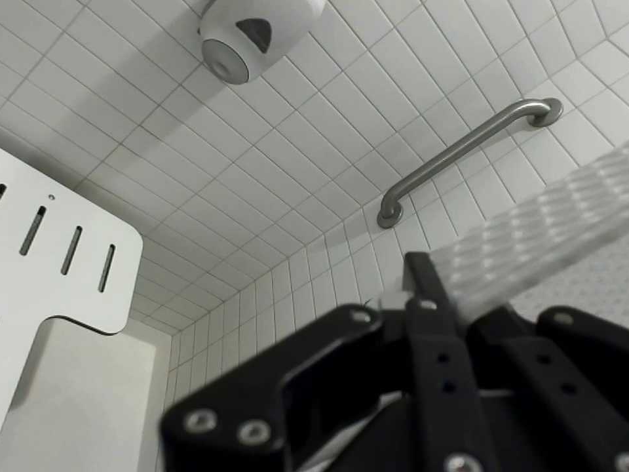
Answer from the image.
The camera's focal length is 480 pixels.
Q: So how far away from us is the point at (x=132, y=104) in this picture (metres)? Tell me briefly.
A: The depth of the point at (x=132, y=104) is 1.22 metres.
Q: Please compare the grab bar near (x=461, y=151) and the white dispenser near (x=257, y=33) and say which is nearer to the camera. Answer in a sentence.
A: Of the grab bar near (x=461, y=151) and the white dispenser near (x=257, y=33), the shallower in depth is the white dispenser.
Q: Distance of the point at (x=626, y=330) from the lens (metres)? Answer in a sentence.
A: The point at (x=626, y=330) lies at roughly 0.11 metres from the camera.
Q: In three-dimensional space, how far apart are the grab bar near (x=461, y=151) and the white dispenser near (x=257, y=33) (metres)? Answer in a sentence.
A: The grab bar near (x=461, y=151) and the white dispenser near (x=257, y=33) sit about 0.59 metres from each other.
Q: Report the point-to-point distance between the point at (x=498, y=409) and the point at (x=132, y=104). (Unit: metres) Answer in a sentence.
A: The 3D distance between the point at (x=498, y=409) and the point at (x=132, y=104) comes to 1.28 metres.
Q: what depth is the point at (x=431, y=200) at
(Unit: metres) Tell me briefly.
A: The point at (x=431, y=200) is at a depth of 1.31 metres.
